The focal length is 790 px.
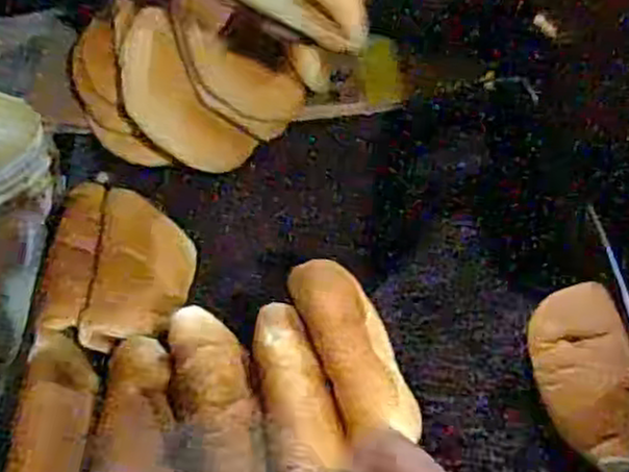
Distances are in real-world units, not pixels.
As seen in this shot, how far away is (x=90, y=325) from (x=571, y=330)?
351 millimetres

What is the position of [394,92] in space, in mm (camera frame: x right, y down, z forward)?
(74, -133, 721)

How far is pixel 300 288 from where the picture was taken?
0.57 meters

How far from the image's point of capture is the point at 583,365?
559 mm

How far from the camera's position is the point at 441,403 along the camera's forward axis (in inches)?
26.62

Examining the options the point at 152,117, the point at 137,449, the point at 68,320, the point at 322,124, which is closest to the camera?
the point at 137,449

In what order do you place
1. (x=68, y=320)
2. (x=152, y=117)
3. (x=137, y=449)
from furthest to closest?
(x=152, y=117) → (x=68, y=320) → (x=137, y=449)

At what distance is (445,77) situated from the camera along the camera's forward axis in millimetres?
706

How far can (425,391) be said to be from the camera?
690mm

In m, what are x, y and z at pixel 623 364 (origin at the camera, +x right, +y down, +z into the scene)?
(0.226, 0.094, 0.569)

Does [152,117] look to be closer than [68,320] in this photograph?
No

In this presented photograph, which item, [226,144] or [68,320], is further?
[226,144]

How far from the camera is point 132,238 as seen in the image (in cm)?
62.6

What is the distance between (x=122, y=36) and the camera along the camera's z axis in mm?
664

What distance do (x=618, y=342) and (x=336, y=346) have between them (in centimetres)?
21.2

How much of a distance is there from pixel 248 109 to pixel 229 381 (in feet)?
0.86

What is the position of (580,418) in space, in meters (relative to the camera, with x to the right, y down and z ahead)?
(0.187, 0.128, 0.550)

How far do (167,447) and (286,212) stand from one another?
281 millimetres

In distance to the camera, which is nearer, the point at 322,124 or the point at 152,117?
the point at 152,117

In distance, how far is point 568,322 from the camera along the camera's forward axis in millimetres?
575

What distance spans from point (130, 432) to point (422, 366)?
27.6cm

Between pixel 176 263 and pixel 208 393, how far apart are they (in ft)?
0.51

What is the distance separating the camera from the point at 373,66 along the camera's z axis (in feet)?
2.35
